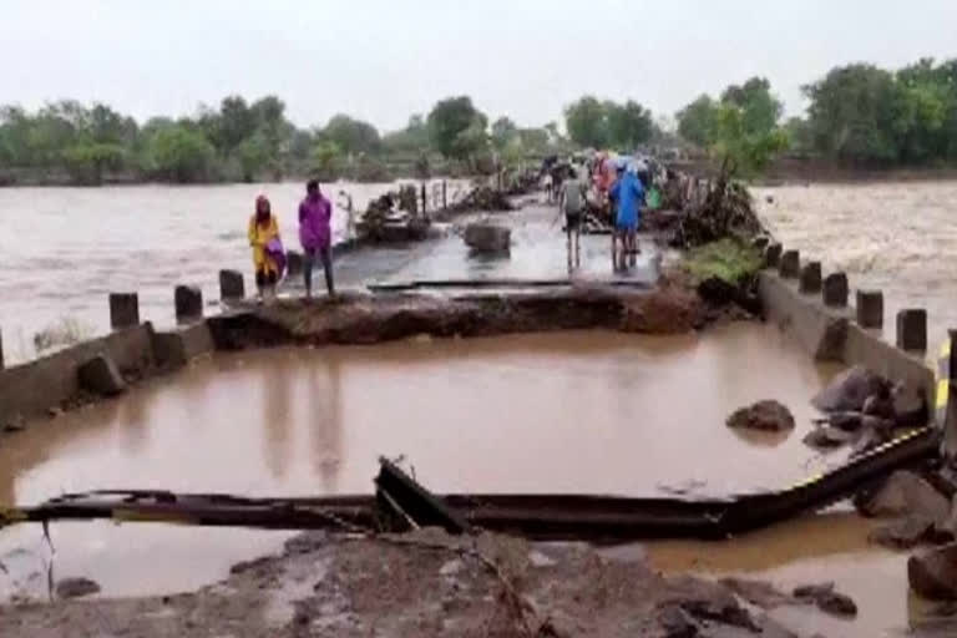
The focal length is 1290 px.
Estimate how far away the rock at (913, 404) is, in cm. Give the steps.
Edge pixels: (902, 381), (902, 427)
Physical size ≈ 35.4 cm
Apparent size = 427 − 381 = 46 px
Distance = focal length × physical size / apparent size = 1290 × 35.4 / 46 = 992.7 cm
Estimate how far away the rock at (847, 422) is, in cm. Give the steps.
Edge pixels: (828, 421), (862, 421)
Physical size ≈ 27.2 cm
Apparent size = 862 − 828 = 34 px
Distance = focal length × physical size / apparent size = 1290 × 27.2 / 34 = 1032.0 cm
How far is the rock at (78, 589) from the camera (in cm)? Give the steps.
Edge pixels: (55, 591), (99, 585)
Physical size ≈ 25.5 cm
Apparent size = √((99 − 55)² + (591 − 585)²) = 44 px
Distance = focal length × physical size / apparent size = 1290 × 25.5 / 44 = 747.6 cm
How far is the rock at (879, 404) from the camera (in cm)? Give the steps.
Edge pixels: (861, 407), (893, 407)
Physical size ≈ 26.0 cm
Apparent size = 893 − 861 = 32 px
Distance = focal length × physical size / apparent size = 1290 × 26.0 / 32 = 1048.1 cm
